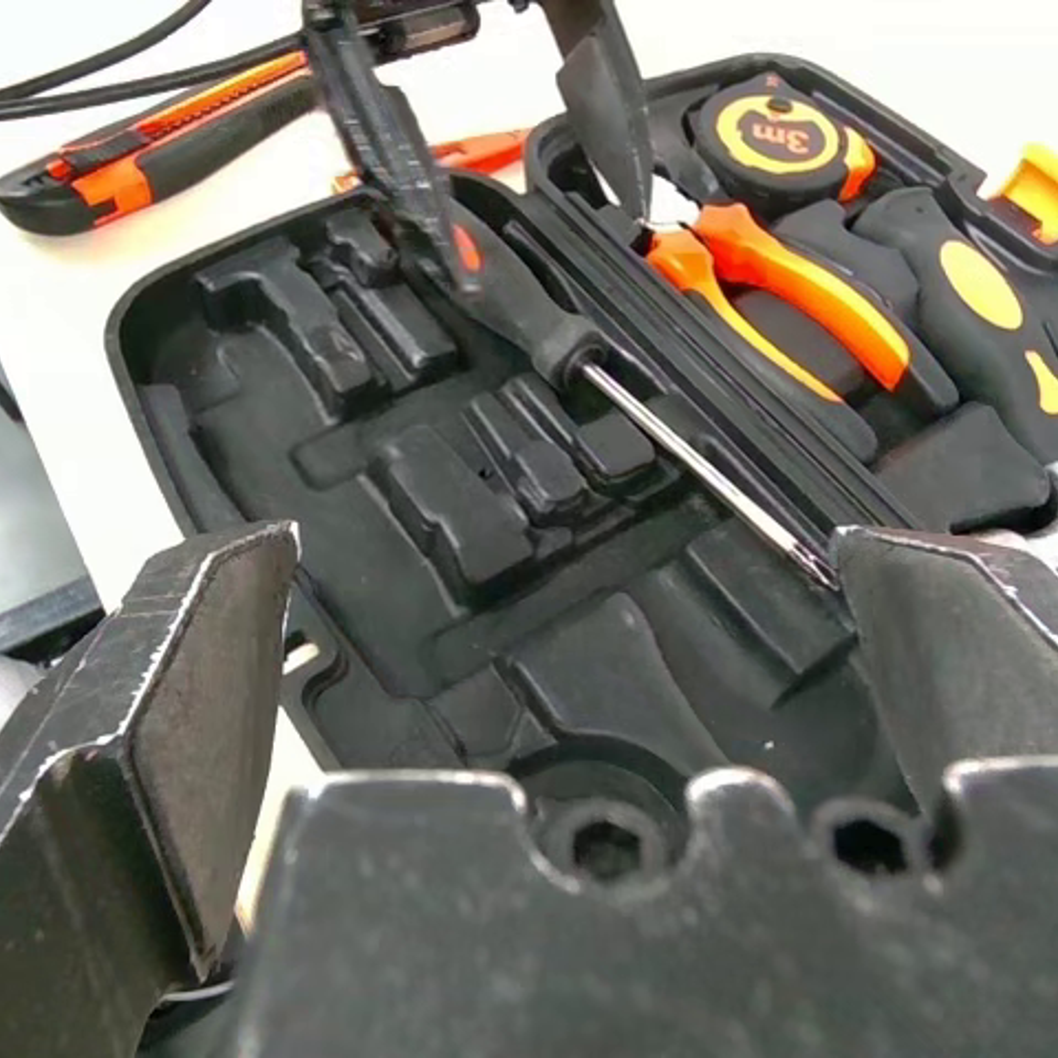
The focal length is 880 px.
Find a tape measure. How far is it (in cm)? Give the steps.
Position in the image: (781, 155)
Endpoints: (707, 100), (845, 199)
Size in the image = sqrt((845 - 707)**2 + (199 - 100)**2) = 170 px
Real size ~ 6.3 cm
Depth = focal length * real size / size in the image = 880 * 6.3 / 170 = 32.6 cm
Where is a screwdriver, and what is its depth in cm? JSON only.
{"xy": [512, 307], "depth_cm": 26.6}
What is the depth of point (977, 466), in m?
0.246
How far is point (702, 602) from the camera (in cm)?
23.4
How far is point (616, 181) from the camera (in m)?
0.287
